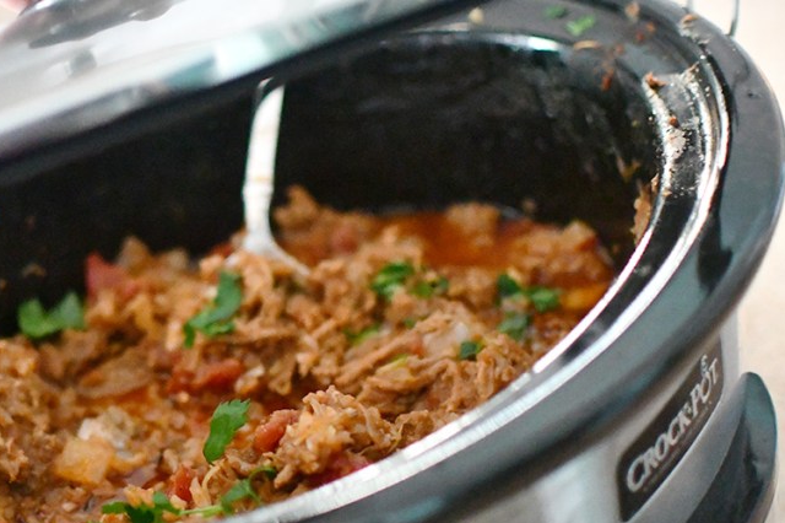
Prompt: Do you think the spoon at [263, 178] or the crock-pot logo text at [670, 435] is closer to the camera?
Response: crock-pot logo text

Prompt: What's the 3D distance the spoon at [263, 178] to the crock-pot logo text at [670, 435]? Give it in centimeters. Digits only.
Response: 26.5

